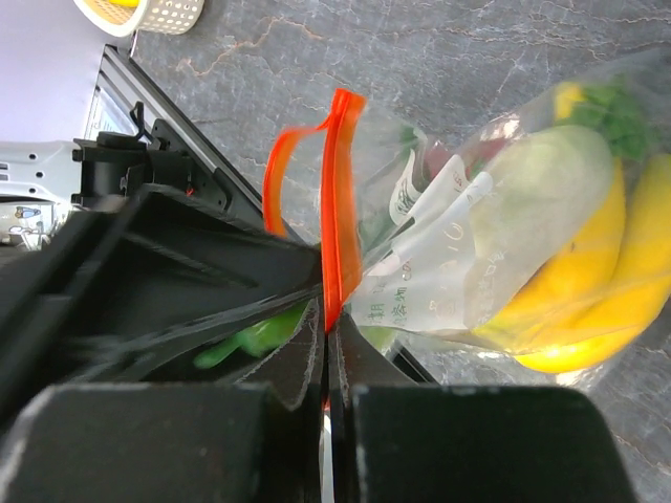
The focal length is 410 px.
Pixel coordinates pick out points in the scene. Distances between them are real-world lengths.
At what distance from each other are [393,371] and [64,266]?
0.115 m

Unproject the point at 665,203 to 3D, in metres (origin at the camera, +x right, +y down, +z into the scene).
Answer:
(0.190, -0.028, 0.233)

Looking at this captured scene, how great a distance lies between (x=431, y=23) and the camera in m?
0.343

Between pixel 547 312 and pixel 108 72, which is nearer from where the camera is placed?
pixel 547 312

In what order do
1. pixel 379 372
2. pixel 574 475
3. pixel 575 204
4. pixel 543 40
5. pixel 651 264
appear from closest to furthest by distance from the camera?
pixel 574 475 < pixel 379 372 < pixel 575 204 < pixel 651 264 < pixel 543 40

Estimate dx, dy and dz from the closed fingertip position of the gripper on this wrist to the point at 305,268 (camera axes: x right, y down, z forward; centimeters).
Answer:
(-0.9, -1.5, 0.5)

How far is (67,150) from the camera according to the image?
1.388 ft

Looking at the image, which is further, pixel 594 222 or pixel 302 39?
pixel 302 39

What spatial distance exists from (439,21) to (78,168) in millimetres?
385

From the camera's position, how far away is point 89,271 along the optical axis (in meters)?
0.129

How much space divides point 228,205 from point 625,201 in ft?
1.376

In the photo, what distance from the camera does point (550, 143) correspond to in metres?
0.210

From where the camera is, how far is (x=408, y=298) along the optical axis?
0.157 m

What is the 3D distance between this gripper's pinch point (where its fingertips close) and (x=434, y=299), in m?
0.043

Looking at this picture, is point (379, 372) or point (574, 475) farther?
point (379, 372)

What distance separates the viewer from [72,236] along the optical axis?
5.49 inches

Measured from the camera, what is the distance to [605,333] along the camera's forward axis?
0.233 metres

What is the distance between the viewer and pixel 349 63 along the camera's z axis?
1.298 ft

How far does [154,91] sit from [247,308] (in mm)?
585

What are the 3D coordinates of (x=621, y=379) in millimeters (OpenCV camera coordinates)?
(203, 90, 286)

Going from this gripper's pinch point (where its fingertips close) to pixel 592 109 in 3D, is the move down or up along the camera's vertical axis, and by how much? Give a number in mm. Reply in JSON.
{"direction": "up", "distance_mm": 111}

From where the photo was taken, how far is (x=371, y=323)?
151 millimetres

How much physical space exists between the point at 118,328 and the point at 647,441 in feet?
1.111

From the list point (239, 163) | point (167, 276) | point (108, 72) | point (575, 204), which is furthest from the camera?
point (108, 72)

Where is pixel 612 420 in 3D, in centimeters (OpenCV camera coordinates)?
(20.0, 12.1, 29.1)

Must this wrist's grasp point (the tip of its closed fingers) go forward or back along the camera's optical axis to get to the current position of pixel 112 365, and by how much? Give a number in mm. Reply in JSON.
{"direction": "back", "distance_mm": 29}

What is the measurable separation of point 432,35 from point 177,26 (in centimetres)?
34.4
